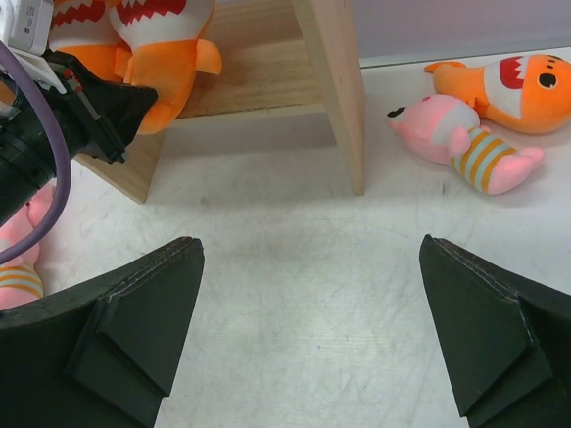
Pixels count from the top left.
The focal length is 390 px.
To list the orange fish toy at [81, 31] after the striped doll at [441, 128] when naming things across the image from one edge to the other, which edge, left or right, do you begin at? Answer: right
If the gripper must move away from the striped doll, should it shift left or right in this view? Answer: left
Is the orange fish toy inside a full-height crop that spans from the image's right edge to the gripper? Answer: no
